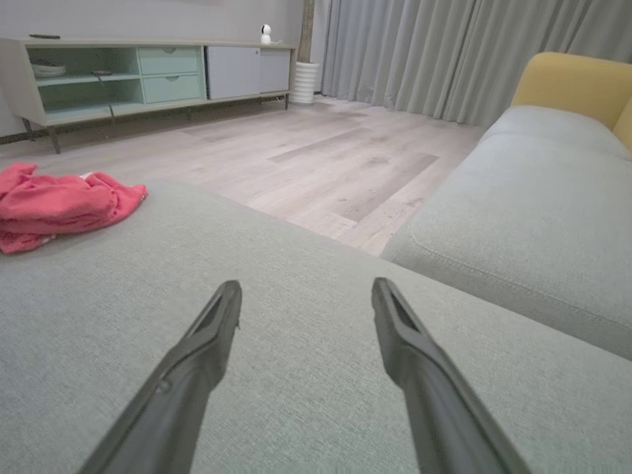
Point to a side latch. No side latch visible
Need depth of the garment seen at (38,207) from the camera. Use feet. 1.1
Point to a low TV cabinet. (143,73)
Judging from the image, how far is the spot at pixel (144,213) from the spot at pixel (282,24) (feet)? 10.6
